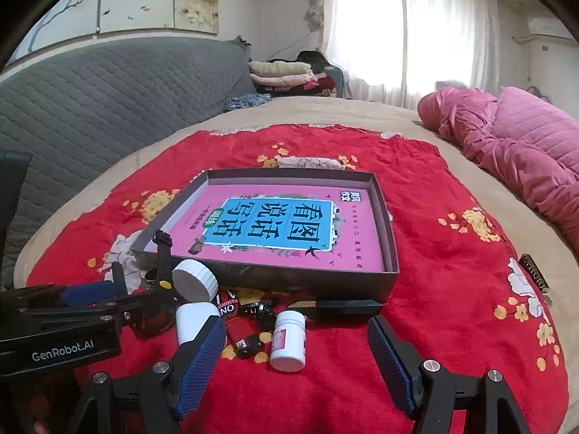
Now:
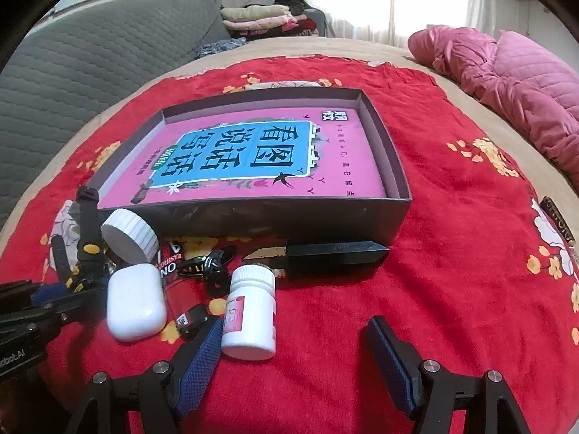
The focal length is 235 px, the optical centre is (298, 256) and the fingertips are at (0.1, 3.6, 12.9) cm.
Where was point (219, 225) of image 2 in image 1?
[265, 281]
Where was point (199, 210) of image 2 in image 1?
[249, 269]
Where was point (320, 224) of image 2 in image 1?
[338, 287]
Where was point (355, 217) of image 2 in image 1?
[362, 282]
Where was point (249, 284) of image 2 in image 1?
[289, 322]
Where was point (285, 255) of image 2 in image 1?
[315, 307]
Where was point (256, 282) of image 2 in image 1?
[293, 321]
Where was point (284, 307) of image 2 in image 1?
[312, 340]
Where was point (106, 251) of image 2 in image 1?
[172, 288]
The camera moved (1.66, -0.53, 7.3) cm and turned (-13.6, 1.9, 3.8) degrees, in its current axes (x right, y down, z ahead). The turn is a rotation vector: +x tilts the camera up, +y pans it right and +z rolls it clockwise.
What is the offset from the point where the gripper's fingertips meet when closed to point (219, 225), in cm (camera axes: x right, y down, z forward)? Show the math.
Match in image 1: (265, 281)
Lens distortion: too large to triangulate
Depth by eye: about 15.0 cm
Right of the camera: about -5.3 cm
Down from the camera: about -2.1 cm
Offset = (right, down, depth) - fingertips = (-5.3, -2.1, 15.0) - (0.1, 3.6, 12.9) = (-5.4, -5.7, 2.1) cm
Would the fingertips close on that exact spot? no
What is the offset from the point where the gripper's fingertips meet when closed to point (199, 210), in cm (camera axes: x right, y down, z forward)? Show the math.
Match in image 1: (249, 269)
Lens distortion: too large to triangulate
Depth by eye: about 13.7 cm
Right of the camera: about -6.2 cm
Down from the camera: about -2.9 cm
Offset = (right, down, depth) - fingertips = (-6.2, -2.9, 13.7) - (0.1, 3.6, 12.9) = (-6.3, -6.5, 0.8) cm
Would the fingertips close on that exact spot? no
